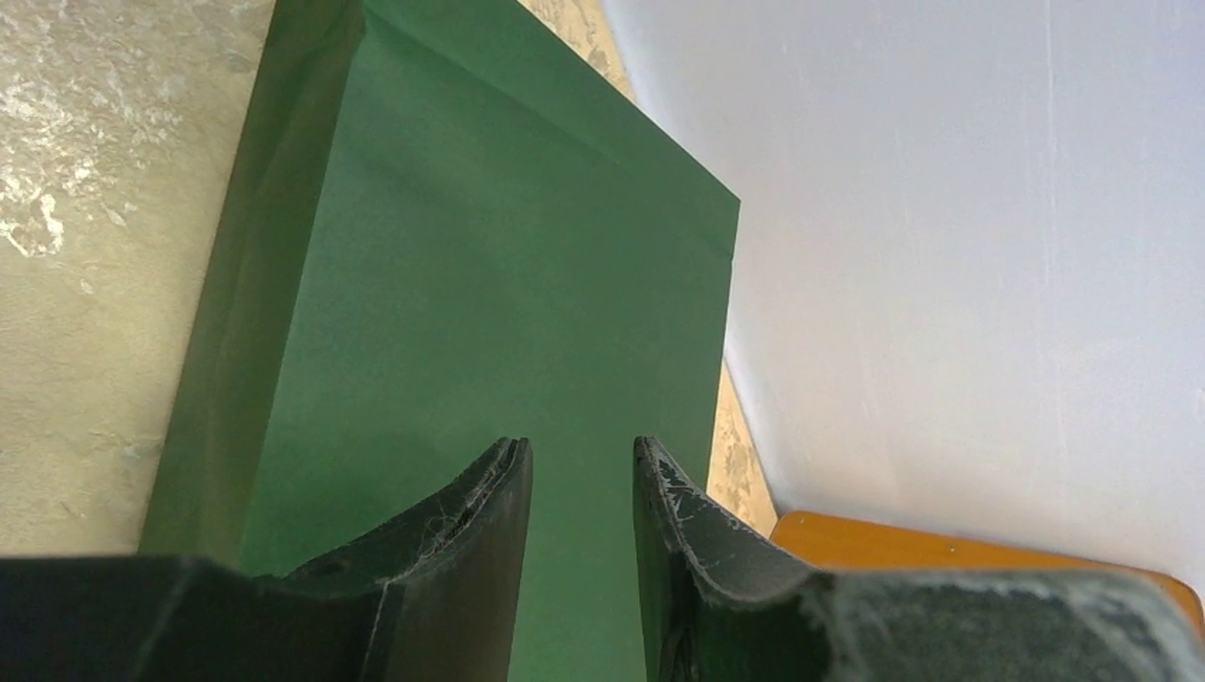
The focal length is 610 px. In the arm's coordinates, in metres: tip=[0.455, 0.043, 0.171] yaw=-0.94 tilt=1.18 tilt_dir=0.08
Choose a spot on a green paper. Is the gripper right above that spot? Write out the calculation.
Green paper: at (466, 294)
Where the gripper would land: (412, 431)
Error right in the image ≈ 0.018 m
Error up in the image ≈ 0.045 m
Image right, in the arm's axes = (cos(yaw), sin(yaw)) = (cos(-0.94), sin(-0.94)) = (0.590, -0.808)
Image up, in the arm's axes = (-sin(yaw), cos(yaw)) = (0.808, 0.590)
Move = error right × image right + error up × image up = 0.018 × (0.590, -0.808) + 0.045 × (0.808, 0.590) = (0.047, 0.012) m
New position = tip + move = (0.455, 0.043) + (0.047, 0.012) = (0.502, 0.055) m
Length of the move = √(0.047² + 0.012²) = 0.049 m
Lined up (within 0.02 m)? 0.049 ≥ 0.02, so no
